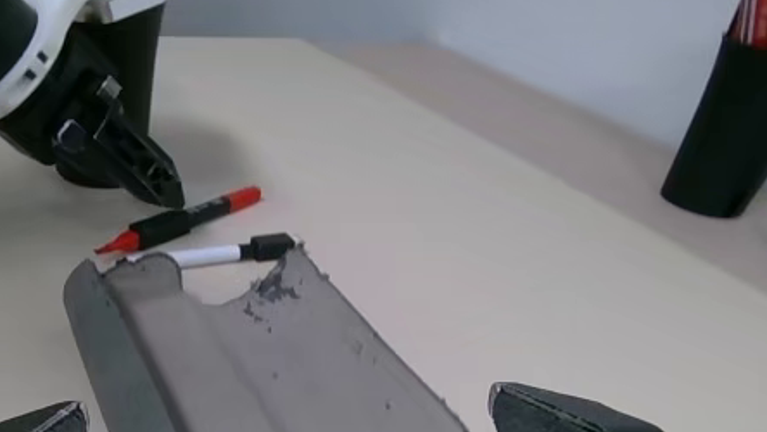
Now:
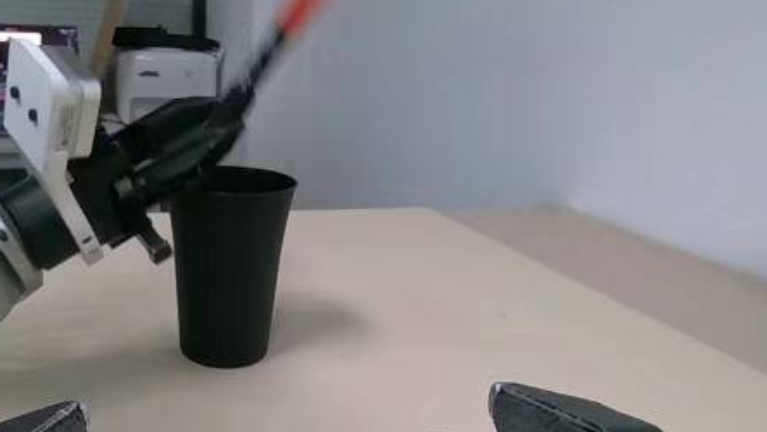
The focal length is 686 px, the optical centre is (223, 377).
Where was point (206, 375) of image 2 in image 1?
[76, 193]
